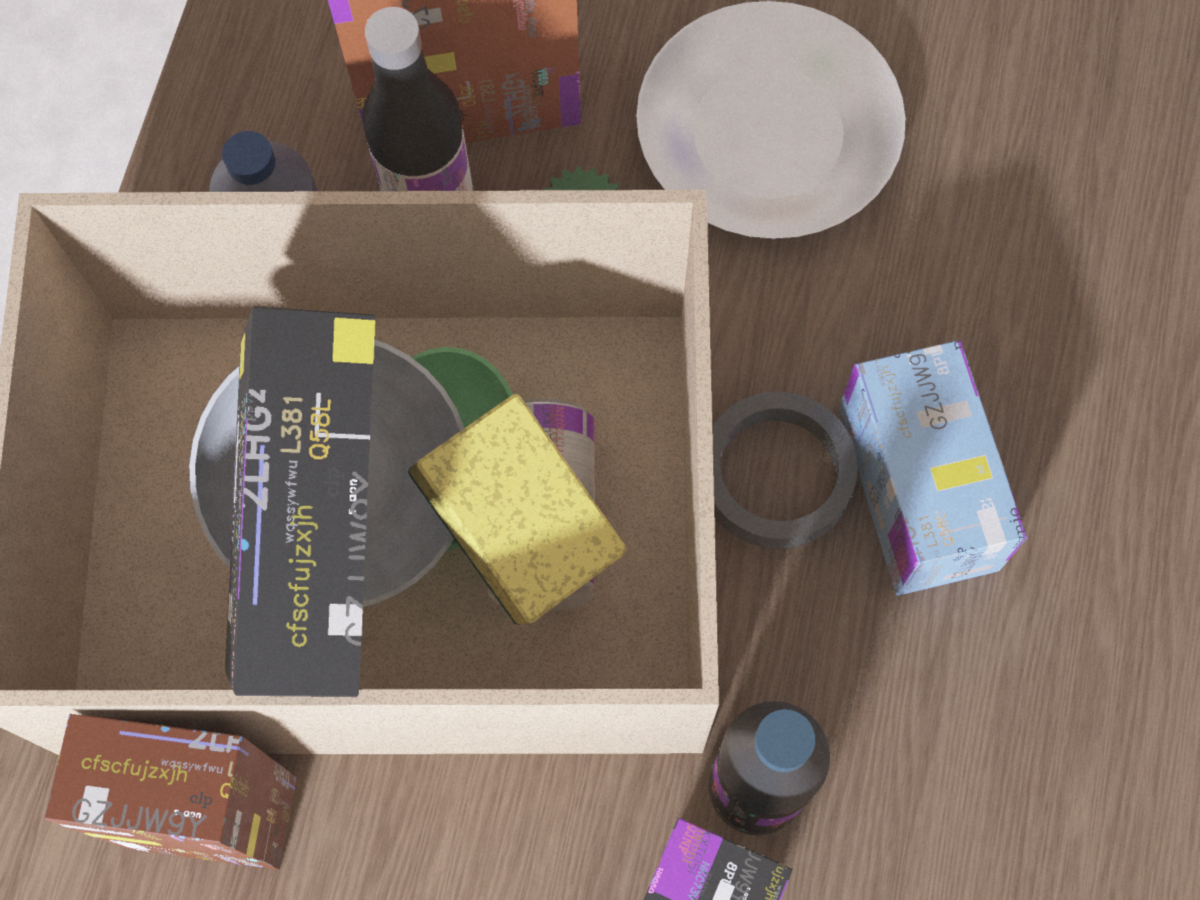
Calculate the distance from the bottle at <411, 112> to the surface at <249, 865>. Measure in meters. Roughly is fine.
0.46
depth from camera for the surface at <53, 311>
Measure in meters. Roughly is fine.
1.01
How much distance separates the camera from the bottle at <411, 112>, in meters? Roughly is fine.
0.99
